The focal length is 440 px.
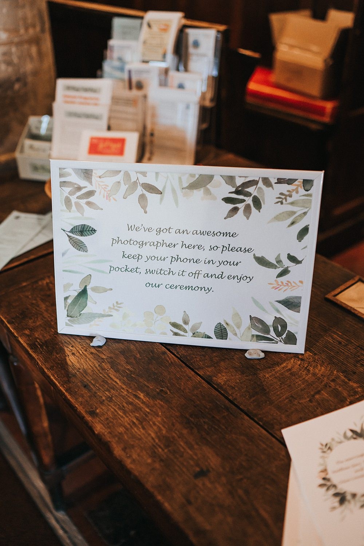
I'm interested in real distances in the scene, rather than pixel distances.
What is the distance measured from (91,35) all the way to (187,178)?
71.9 inches

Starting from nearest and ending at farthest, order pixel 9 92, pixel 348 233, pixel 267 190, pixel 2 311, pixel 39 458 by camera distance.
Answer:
1. pixel 267 190
2. pixel 2 311
3. pixel 39 458
4. pixel 9 92
5. pixel 348 233

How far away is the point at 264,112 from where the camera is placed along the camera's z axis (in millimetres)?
2568

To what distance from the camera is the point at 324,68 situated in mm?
2189

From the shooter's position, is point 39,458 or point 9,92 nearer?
point 39,458

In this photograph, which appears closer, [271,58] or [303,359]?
[303,359]

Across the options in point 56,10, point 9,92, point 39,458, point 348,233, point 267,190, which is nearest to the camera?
point 267,190

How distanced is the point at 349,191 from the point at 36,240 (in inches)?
81.9

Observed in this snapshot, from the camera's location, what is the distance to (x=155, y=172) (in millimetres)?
740

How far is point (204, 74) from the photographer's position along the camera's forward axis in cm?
143

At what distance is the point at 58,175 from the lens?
76cm

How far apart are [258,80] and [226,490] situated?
2.46 meters

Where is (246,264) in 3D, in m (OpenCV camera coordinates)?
(0.11, -0.01, 0.76)

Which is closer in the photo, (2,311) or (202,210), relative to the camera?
(202,210)

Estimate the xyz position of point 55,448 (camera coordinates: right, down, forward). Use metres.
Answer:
(-0.42, 0.58, 1.47)

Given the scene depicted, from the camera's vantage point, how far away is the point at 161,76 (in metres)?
1.36

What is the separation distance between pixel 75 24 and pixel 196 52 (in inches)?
41.7

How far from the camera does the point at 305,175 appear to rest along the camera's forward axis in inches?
28.0

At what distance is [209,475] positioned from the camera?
618 millimetres

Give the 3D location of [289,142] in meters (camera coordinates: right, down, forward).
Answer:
(0.62, -0.75, 2.57)

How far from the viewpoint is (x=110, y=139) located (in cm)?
120

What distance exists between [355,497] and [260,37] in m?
2.73

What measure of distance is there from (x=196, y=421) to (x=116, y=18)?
4.68 ft
